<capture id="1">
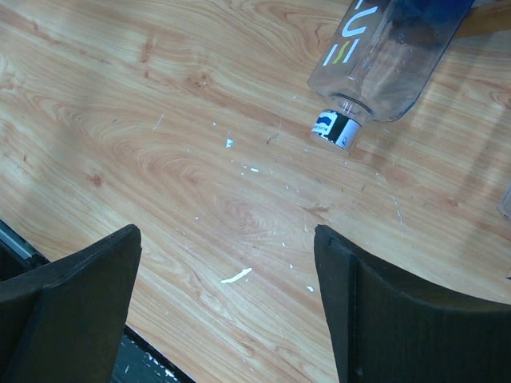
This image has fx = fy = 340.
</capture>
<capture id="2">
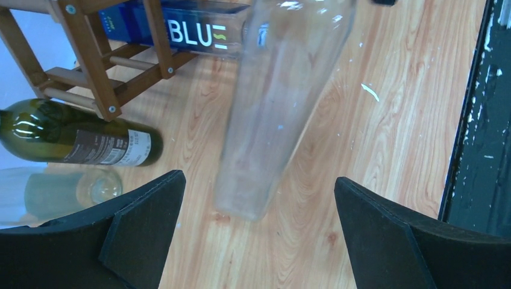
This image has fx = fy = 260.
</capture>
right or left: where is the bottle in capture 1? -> right
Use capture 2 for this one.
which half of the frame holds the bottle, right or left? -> left
